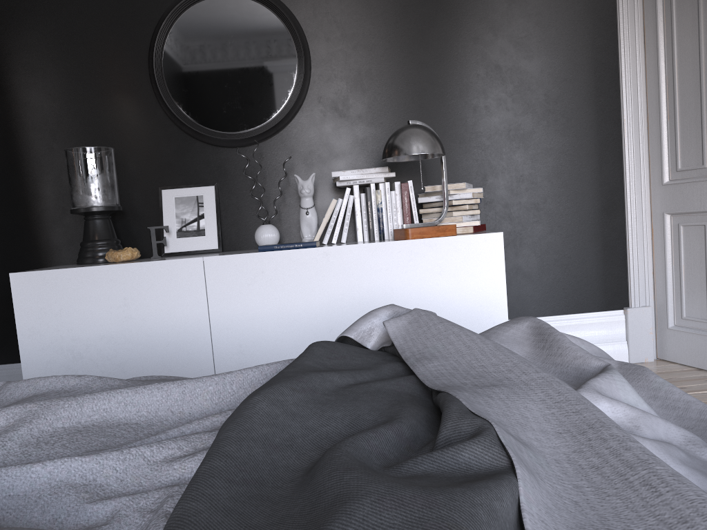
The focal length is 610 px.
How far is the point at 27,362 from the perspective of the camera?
297 cm

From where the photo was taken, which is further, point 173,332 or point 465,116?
point 465,116

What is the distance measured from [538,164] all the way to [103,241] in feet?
8.29

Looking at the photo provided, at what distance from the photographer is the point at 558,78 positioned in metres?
3.61

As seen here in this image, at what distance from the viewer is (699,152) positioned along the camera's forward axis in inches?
132

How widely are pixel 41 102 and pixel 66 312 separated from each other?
1.35 metres

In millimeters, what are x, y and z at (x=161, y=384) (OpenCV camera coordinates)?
(-350, 195, 1115)

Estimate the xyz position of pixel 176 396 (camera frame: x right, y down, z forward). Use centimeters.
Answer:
(-32, 22, 111)

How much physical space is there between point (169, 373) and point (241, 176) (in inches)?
48.5

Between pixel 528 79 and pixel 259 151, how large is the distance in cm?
163

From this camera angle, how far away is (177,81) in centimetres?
349

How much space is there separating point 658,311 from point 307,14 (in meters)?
2.74

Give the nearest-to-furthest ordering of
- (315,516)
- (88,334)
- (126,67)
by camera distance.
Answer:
(315,516)
(88,334)
(126,67)

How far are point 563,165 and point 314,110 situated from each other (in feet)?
4.96

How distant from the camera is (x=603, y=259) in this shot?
12.2 ft

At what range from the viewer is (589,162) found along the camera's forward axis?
3.66m

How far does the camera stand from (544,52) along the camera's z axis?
360 centimetres

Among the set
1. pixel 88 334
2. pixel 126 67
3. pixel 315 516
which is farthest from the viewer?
pixel 126 67

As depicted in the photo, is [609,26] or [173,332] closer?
[173,332]

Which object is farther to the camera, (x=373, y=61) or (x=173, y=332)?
(x=373, y=61)

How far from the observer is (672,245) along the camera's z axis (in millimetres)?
3593

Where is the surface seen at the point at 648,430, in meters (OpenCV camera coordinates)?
(0.43, 0.22, 0.90)

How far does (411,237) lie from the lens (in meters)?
3.00
